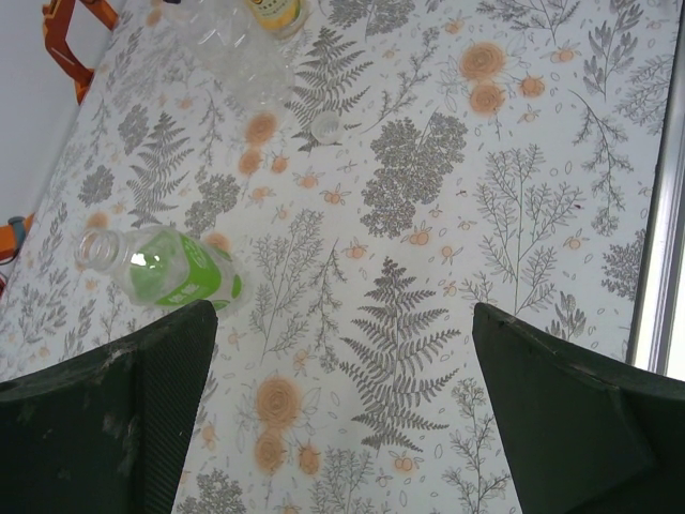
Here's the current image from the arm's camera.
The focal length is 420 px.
Input: For the sentence 'the small whitish cap at [324, 129] is ___ than the green-tinted bottle at [166, 270]', which word would give a correct statement, smaller or bigger?
Output: Smaller
Input: From the viewpoint of someone standing in front of the camera but facing away from the lens, on which side, left or right, does the green-tinted bottle at [166, 270] sit relative to the small whitish cap at [324, 129]?
Output: Left
Input: Suppose the green-tinted bottle at [166, 270] stays put and the small whitish cap at [324, 129] gets nudged toward it. Seen from the camera, does the small whitish cap at [324, 129] slide right or left?
Output: Left
Input: Viewed upside down, would the green-tinted bottle at [166, 270] look higher in the photo than the small whitish cap at [324, 129]?
Output: Yes
Input: A case fits the green-tinted bottle at [166, 270] snugly. Would there be room to spare if the small whitish cap at [324, 129] were put in it instead?
Output: Yes
